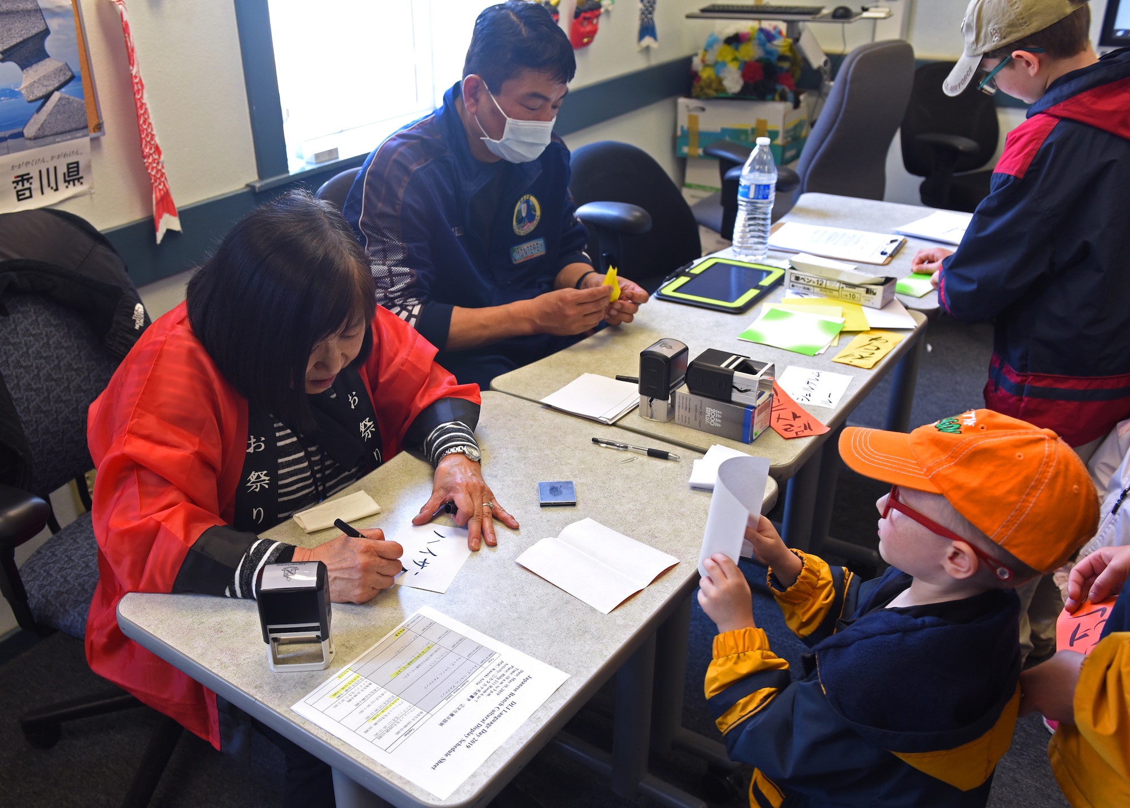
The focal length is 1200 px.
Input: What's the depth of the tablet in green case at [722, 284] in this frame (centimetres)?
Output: 208 centimetres
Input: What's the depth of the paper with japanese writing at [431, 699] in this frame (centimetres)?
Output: 121 centimetres
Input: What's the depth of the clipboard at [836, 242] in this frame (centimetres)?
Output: 224 centimetres
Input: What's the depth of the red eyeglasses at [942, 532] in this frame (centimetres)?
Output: 120 centimetres
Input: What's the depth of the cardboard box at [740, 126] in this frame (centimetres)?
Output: 354 centimetres
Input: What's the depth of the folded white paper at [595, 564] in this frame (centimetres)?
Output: 137 centimetres
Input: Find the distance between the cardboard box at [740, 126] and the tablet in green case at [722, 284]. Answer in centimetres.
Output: 160 centimetres
